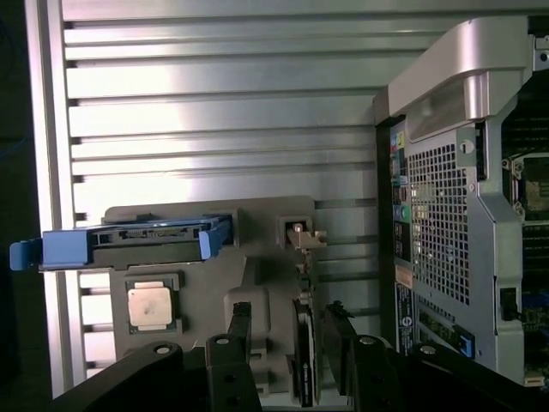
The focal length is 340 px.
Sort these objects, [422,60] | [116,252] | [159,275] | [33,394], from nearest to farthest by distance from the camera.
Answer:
[116,252] → [422,60] → [159,275] → [33,394]

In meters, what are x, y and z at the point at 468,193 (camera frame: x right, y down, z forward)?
(0.127, -0.011, 0.219)

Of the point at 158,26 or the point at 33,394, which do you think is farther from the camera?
the point at 33,394

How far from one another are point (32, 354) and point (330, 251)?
130.7 cm

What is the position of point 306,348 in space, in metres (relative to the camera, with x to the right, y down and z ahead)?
(0.028, 0.117, 0.284)

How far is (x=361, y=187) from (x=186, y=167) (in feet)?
0.62

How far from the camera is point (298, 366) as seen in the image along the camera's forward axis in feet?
0.96

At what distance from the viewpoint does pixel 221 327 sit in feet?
1.17

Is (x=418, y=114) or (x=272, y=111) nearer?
(x=418, y=114)

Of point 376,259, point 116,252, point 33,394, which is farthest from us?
point 33,394

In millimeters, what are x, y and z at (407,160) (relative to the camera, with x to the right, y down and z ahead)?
(123, -46, 308)

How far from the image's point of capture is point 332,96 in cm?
36.0

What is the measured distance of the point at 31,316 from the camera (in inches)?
46.33

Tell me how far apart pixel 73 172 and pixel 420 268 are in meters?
0.36

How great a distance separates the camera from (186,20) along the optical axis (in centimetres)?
35.4

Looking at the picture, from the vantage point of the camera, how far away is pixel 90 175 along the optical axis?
1.174ft

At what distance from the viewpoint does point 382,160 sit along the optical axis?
34.4cm

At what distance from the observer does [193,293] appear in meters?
0.35

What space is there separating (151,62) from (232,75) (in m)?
0.09

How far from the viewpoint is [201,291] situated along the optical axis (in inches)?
14.00

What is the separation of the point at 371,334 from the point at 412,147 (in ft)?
0.67

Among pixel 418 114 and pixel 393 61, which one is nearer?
pixel 418 114

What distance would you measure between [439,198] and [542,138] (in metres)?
0.19
